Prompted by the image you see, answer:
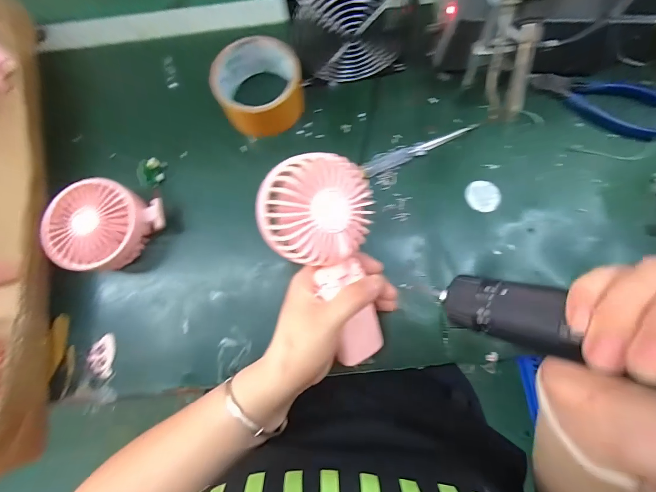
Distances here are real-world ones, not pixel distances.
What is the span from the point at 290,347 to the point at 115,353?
8.08 inches

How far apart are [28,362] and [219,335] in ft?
0.56

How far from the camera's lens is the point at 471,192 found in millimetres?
331

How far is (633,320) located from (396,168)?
0.826 feet

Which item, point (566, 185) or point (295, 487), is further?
point (566, 185)

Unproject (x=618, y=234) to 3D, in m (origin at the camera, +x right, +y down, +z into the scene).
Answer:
(0.305, -0.012, 0.329)

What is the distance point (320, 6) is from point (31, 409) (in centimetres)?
44.6

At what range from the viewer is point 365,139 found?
351mm

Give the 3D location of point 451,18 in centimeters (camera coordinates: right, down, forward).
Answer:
(11.9, -21.8, 30.1)

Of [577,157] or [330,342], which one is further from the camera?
[577,157]

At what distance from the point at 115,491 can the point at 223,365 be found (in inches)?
4.88

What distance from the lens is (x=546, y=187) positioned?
0.33m

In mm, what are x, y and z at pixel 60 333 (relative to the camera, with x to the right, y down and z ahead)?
(-275, 90, 322)

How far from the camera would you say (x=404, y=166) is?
339mm

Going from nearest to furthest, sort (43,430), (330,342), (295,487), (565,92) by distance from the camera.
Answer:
(295,487) < (330,342) < (43,430) < (565,92)

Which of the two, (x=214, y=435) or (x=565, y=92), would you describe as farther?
(x=565, y=92)

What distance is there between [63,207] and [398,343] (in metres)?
0.36

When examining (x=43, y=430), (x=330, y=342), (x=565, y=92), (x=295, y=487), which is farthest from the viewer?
(x=565, y=92)

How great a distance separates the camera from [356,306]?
0.25 meters

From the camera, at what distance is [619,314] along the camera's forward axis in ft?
0.40

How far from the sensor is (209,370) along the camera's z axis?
0.31 metres

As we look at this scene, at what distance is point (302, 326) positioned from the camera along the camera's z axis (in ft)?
0.82

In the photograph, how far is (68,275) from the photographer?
1.087ft
